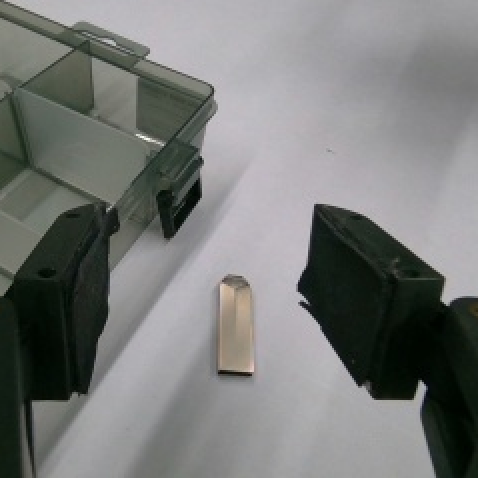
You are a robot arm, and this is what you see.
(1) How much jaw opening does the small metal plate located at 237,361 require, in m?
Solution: 0.012 metres
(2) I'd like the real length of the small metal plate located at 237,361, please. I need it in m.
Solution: 0.037 metres
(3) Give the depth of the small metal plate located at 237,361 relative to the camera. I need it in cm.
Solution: 15.0 centimetres
